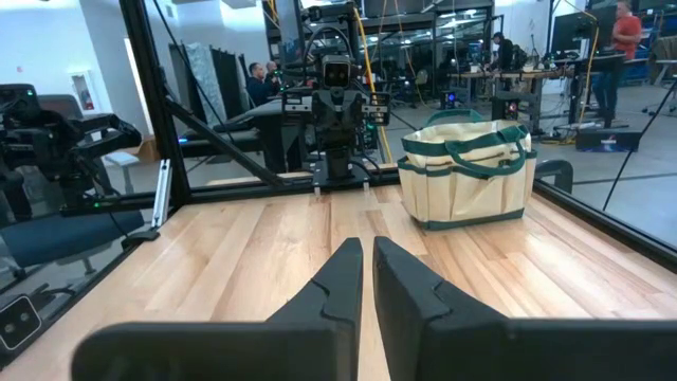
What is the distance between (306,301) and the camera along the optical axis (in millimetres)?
65

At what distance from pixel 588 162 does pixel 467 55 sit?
8.394 ft

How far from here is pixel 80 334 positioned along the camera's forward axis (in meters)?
0.38

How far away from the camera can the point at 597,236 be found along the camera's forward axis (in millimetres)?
472

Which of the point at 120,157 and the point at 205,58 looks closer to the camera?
the point at 120,157

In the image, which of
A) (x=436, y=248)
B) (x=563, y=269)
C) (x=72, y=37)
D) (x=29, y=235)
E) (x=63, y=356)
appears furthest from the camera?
(x=72, y=37)

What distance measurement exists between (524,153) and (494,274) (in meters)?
0.20

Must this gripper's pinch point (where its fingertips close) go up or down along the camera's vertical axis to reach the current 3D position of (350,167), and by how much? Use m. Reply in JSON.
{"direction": "up", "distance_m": 0.075}

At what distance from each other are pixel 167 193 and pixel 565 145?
4597mm

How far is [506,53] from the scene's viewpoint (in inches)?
186.09

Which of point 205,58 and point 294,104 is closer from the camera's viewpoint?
point 294,104

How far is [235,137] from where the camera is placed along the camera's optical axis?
4.091 ft

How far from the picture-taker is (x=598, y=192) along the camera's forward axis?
271.3 cm

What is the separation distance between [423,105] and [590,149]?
250.9cm

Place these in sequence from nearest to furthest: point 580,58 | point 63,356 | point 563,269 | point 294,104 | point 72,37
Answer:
point 63,356
point 563,269
point 294,104
point 580,58
point 72,37

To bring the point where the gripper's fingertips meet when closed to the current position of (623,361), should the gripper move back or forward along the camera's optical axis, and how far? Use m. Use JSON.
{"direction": "back", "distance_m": 0.074}

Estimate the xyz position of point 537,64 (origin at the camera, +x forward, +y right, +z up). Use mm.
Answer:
(4537, 2707, 1719)

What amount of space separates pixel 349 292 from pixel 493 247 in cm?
46.4

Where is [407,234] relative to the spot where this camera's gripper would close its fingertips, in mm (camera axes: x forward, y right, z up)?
(424, 102, -46)

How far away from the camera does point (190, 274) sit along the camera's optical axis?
1.585 feet

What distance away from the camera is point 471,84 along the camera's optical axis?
16.909ft

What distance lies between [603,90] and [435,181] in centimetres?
450.7

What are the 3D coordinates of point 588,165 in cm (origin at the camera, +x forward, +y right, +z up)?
(332.1, 248.0, 26.5)

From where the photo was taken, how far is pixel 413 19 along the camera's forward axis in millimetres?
5304

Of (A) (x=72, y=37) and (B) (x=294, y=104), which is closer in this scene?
(B) (x=294, y=104)

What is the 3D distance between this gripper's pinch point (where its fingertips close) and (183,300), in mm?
393

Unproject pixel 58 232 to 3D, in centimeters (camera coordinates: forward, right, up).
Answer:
(153.0, -124.9, -17.9)
